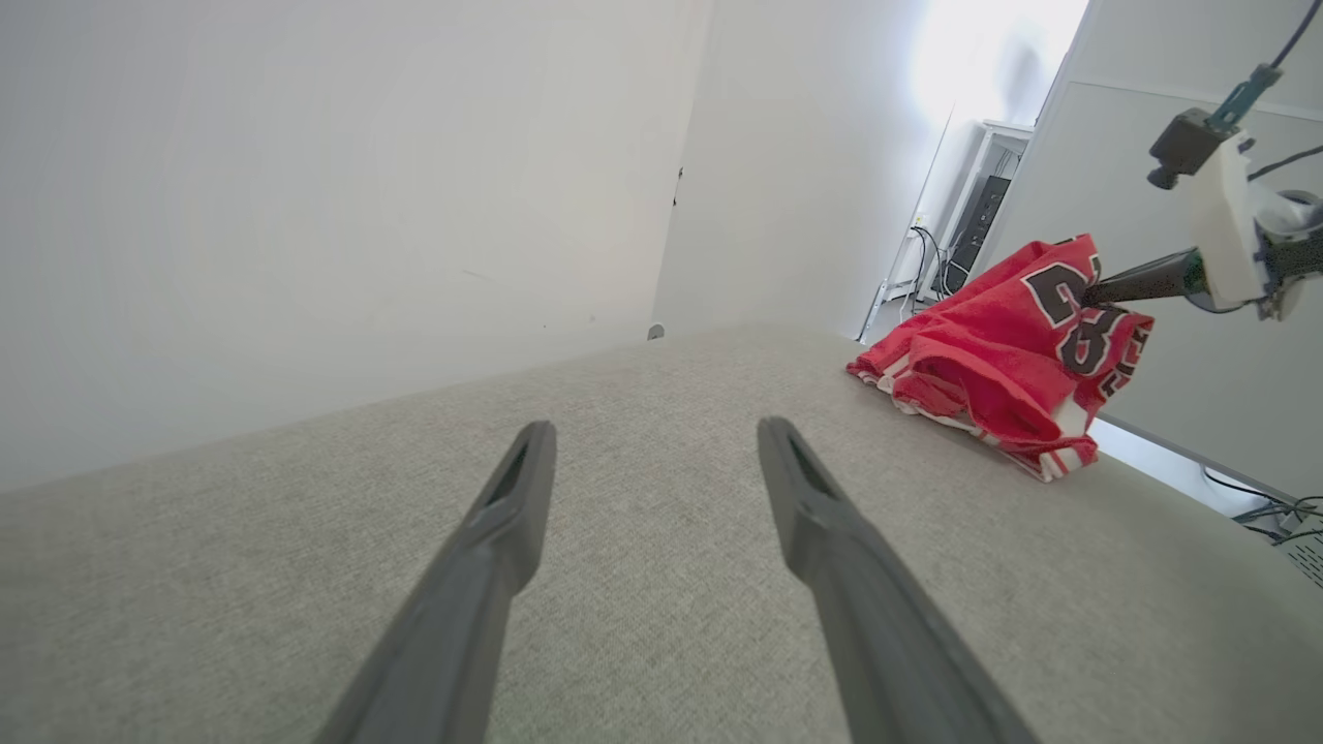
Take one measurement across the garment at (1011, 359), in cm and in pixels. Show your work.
Physical size ≈ 14.5 cm
Opposite edges: (960, 291), (1089, 462)
Apparent size = √((1089 − 960)² + (462 − 291)²) = 214 px
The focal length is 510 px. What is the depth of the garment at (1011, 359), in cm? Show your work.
Depth = focal length × physical size / apparent size = 510 × 14.5 / 214 = 34.6 cm
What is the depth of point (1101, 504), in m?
0.299
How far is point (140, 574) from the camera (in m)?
0.161
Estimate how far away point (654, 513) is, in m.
0.222
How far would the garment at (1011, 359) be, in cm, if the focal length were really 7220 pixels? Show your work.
Depth = focal length × physical size / apparent size = 7220 × 14.5 / 214 = 489.2 cm
